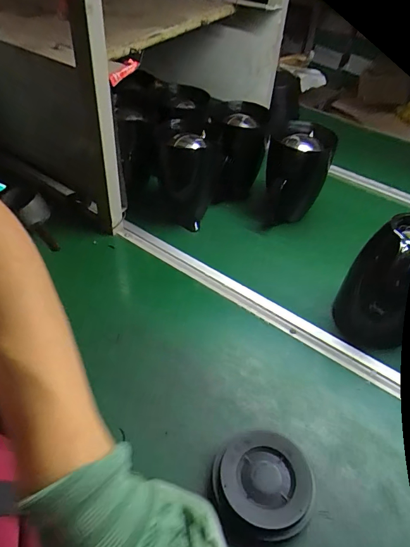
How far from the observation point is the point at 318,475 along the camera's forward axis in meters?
0.493

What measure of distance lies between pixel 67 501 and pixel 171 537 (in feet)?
0.193

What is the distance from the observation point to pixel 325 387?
58.5 cm

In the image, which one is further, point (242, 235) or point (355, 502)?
point (242, 235)

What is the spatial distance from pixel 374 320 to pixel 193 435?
35.8 centimetres

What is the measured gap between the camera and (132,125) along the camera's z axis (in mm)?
806

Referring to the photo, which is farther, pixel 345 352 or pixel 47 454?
pixel 345 352

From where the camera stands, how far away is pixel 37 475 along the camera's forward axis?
0.635 ft

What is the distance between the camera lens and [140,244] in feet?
2.583

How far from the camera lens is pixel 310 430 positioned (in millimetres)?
534

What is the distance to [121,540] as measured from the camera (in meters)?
0.193

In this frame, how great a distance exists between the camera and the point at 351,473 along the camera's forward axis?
50.1 cm

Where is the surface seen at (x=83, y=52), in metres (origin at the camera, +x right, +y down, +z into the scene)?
(-0.187, -0.341, 0.611)

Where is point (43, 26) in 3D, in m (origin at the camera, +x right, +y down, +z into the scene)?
(-0.330, -0.502, 0.806)

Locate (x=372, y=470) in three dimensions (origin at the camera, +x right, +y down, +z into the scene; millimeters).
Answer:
(216, 253, 509)

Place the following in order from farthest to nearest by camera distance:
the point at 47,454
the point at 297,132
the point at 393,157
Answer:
the point at 393,157 → the point at 297,132 → the point at 47,454

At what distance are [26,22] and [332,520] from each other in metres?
1.002

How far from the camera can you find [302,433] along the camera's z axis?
1.740ft

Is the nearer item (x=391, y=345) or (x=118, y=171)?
(x=391, y=345)

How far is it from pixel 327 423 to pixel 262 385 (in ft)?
0.334

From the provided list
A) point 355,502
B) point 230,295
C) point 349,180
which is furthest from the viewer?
point 349,180

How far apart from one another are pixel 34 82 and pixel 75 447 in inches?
31.34
